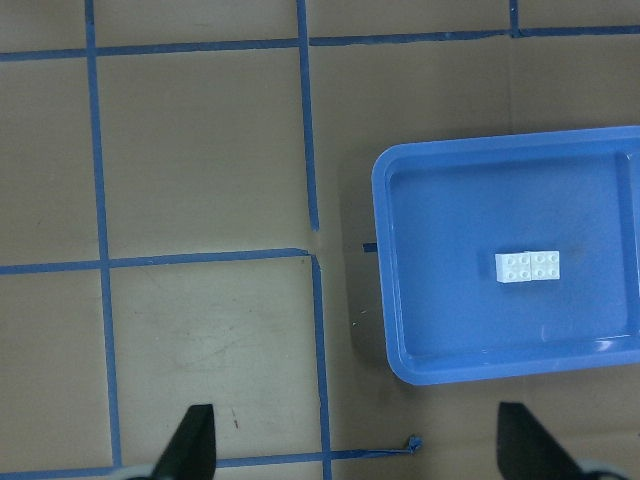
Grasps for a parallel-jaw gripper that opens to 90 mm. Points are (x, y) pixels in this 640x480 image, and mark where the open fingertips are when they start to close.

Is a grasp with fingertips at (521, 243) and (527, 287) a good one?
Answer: Yes

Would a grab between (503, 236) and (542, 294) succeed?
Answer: Yes

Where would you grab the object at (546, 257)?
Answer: [[522, 242], [525, 288]]

